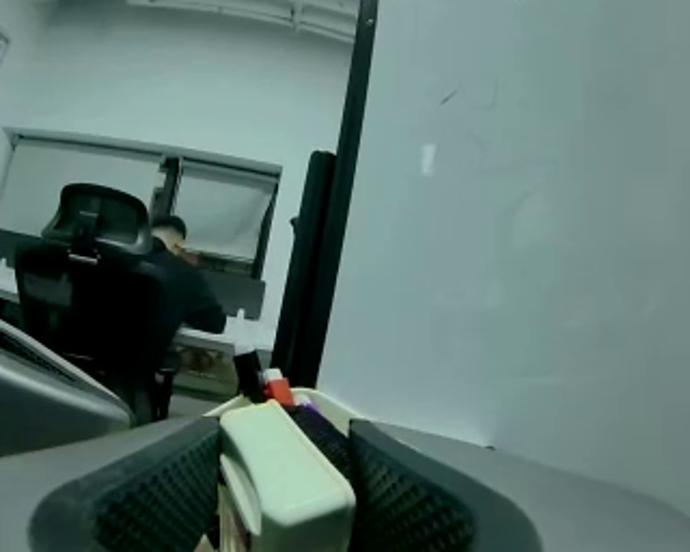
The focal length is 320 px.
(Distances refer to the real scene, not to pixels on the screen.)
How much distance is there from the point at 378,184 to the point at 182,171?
2.313m

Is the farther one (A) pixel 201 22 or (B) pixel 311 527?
(A) pixel 201 22

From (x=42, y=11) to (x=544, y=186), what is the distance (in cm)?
343.3

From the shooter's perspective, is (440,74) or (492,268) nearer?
(492,268)

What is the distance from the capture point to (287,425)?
0.098 m

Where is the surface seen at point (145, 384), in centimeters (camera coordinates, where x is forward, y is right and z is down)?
(98.0, -68.7, 39.3)

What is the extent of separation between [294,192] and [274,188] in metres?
0.171

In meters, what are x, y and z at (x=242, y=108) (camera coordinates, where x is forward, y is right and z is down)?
(1.980, -0.669, -1.142)

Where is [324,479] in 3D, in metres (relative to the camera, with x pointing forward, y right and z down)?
(0.077, -0.004, 0.053)

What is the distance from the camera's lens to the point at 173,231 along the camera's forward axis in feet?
4.511

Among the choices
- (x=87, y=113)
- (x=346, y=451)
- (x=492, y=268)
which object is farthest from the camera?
(x=87, y=113)

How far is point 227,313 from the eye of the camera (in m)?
1.879

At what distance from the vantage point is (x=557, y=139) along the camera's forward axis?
5.01 inches

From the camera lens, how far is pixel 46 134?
166.8 cm

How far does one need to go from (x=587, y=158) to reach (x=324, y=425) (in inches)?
5.68

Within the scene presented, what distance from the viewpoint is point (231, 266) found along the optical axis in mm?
2267

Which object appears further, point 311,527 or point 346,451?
point 346,451

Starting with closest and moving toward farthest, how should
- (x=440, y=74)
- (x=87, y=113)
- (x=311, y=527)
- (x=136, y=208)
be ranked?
(x=311, y=527) < (x=440, y=74) < (x=136, y=208) < (x=87, y=113)

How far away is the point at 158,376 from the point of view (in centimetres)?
120.2

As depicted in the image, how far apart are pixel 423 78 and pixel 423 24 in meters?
0.047

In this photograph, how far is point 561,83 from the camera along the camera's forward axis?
12.6cm

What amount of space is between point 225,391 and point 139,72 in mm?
2448

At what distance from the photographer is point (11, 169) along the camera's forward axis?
162.7 cm
